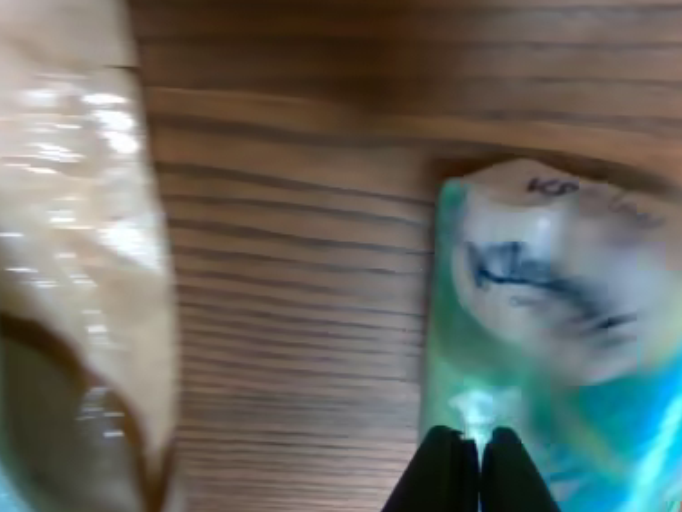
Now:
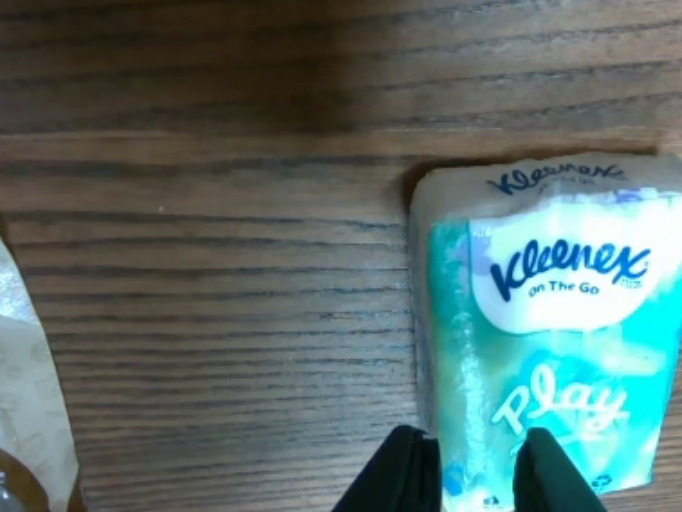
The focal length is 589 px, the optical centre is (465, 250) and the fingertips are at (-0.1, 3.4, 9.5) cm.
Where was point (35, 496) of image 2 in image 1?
[137, 440]
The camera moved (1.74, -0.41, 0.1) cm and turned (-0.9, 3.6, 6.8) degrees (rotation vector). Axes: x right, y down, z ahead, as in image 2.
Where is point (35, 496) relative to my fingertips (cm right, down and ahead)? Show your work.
Same point in image 1: (137, 440)
Lens distortion: small
Without the rotation = (137, 440) rotated by (0.9, -3.6, -6.8) degrees = (114, 477)
Shift in x = 114 - 35 = 79 px
Pixels from centre = 114 - 465 = -351 px
Depth = (focal length · move right - pixels from centre · move ahead) / shift = (589 · 1.74 - (-351) · 0.1) / 79 = (1024.86 - (-35.1)) / 79 = 1059.96 / 79 = 13.4 cm
Right of the camera ≈ -9.9 cm
Down from the camera ≈ 5.7 cm
From the fingertips = (right, down, depth) - fingertips = (-9.9, 5.7, 13.4) - (-0.1, 3.4, 9.5) = (-9.8, 2.3, 3.9) cm
Would the fingertips close on that exact spot? no
